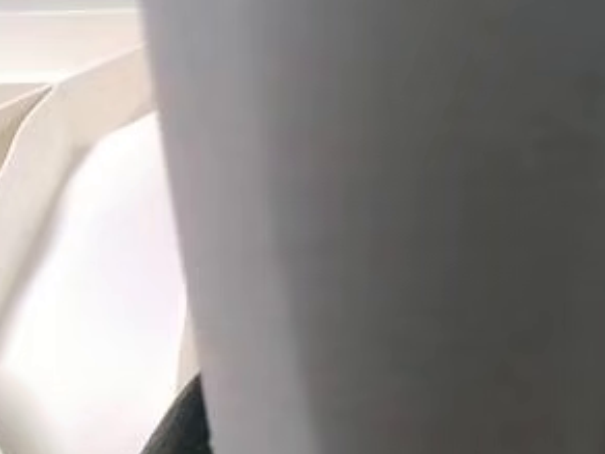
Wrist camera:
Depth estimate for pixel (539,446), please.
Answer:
Depth: 5.0 centimetres.
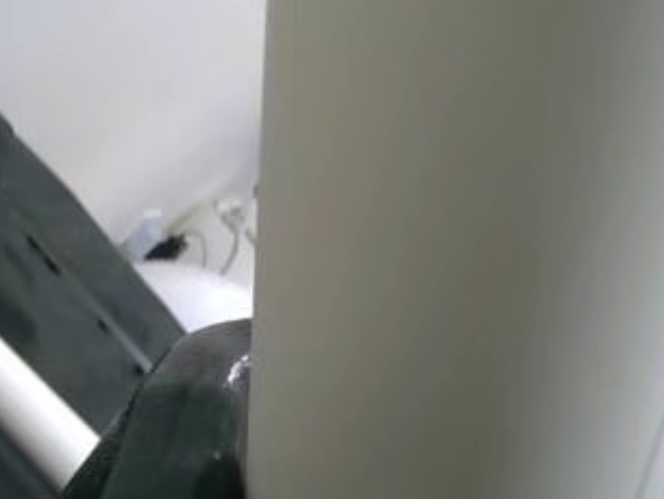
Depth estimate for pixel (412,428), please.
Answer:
Depth: 5.4 centimetres.
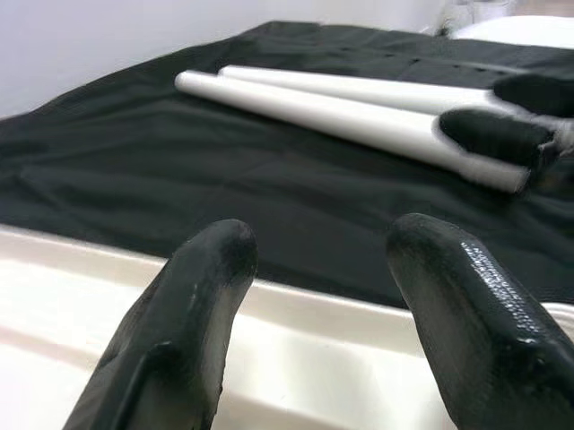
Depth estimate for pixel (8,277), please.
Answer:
Depth: 20.1 centimetres.
